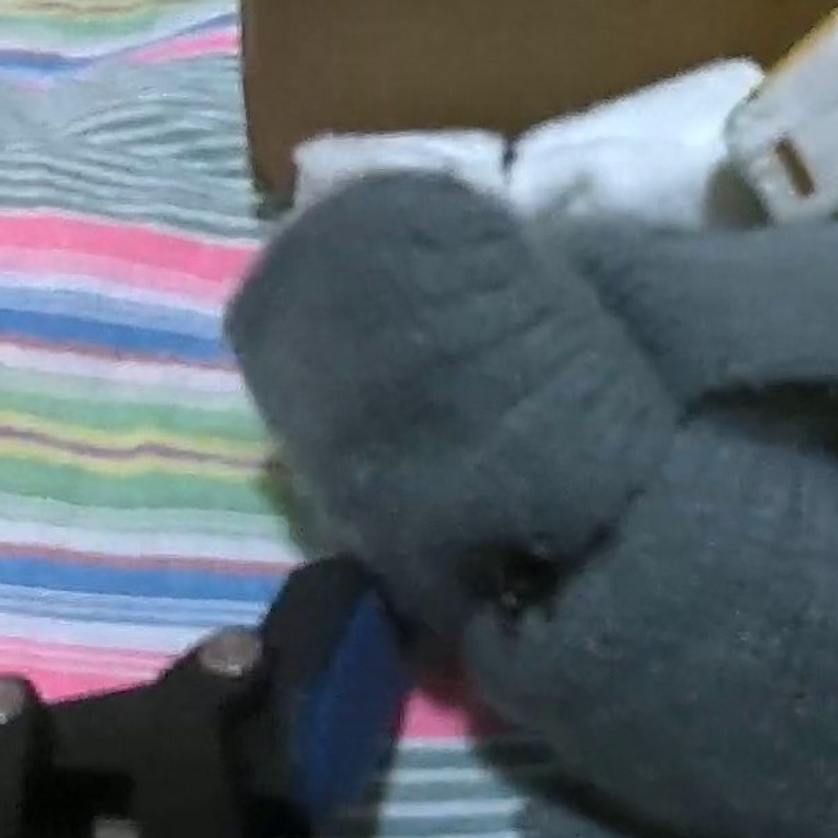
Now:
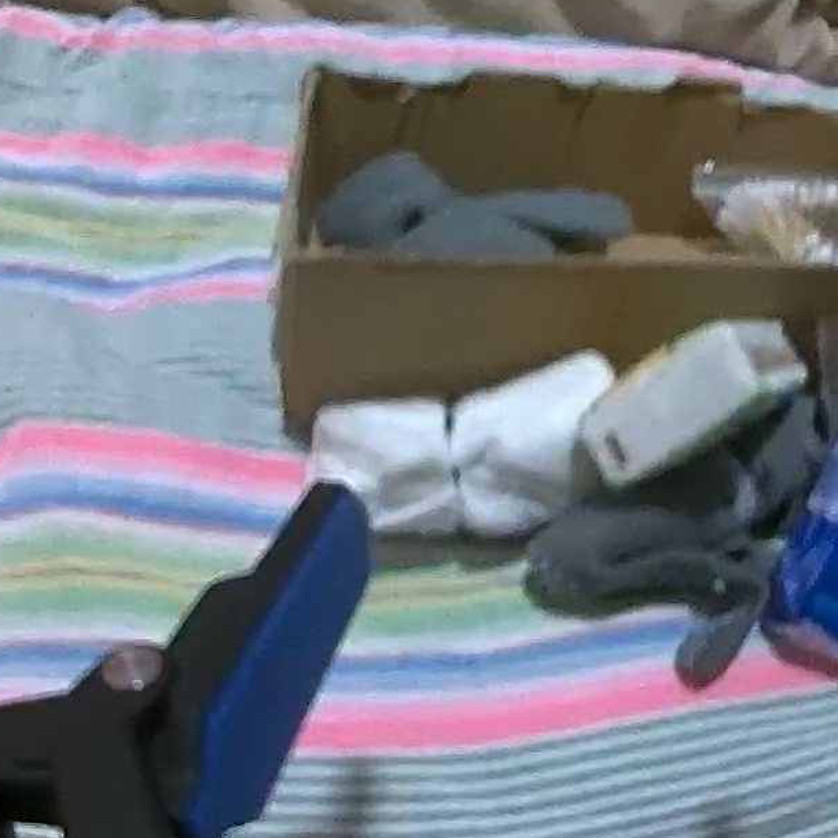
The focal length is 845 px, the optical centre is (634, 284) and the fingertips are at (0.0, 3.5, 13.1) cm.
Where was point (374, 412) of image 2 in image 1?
[389, 143]
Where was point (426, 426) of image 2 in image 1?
[473, 158]
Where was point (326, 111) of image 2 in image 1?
out of view
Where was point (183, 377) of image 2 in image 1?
[125, 145]
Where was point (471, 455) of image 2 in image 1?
[549, 198]
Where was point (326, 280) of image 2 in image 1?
out of view
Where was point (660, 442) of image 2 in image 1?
out of view
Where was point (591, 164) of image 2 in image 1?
out of view
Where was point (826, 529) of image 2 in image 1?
out of view
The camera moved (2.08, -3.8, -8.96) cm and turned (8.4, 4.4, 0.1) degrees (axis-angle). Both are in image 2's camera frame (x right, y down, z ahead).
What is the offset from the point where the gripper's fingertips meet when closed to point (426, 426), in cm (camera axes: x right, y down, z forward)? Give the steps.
Match in image 1: (473, 158)
Lens distortion: small
Without the rotation = (473, 158) rotated by (-8.4, -4.4, -0.1) degrees = (407, 282)
Shift in y = 282 - 426 = -144 px
Pixels from centre = 282 - 284 = -2 px
Depth = (focal length · move down - pixels from centre · move ahead) / shift = (845 · (-3.8) - (-2) · (-8.96)) / (-144) = (-3211 - 17.92) / (-144) = -3228.92 / (-144) = 22.4 cm
Right of the camera ≈ -5.7 cm
Down from the camera ≈ 3.9 cm
Offset = (right, down, depth) - fingertips = (-5.7, 3.9, 22.4) - (0.0, 3.5, 13.1) = (-5.7, 0.4, 9.3) cm
If I closed now, would that point be between the fingertips? no
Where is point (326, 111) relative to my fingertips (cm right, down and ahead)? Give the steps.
Match in image 1: out of view, so can't triangulate
Depth ≈ 30.1 cm
Right of the camera ≈ -11.7 cm
Down from the camera ≈ -6.6 cm
Offset = (right, down, depth) - fingertips = (-11.7, -6.6, 30.1) - (0.0, 3.5, 13.1) = (-11.7, -10.1, 17.0) cm
If I closed now, would that point be between the fingertips? no
